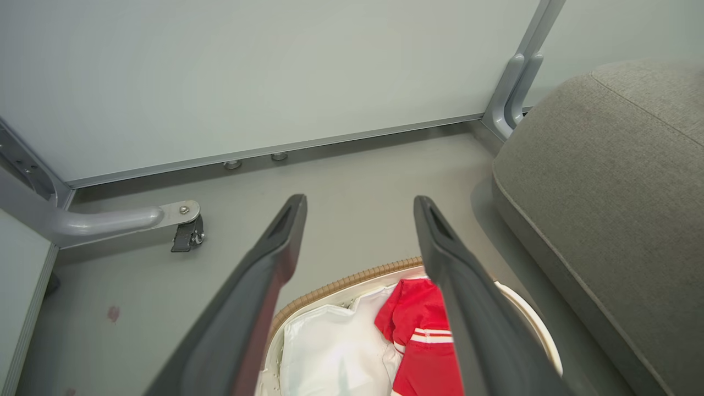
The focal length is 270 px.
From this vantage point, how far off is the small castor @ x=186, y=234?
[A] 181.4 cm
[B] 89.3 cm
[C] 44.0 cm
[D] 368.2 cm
C
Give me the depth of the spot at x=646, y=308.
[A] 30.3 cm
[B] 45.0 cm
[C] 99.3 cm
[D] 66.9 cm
A
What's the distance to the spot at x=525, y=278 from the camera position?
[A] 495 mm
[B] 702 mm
A
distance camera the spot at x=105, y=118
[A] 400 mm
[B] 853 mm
A
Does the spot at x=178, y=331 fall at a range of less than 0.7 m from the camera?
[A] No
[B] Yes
B
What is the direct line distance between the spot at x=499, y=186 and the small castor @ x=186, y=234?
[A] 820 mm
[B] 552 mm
B
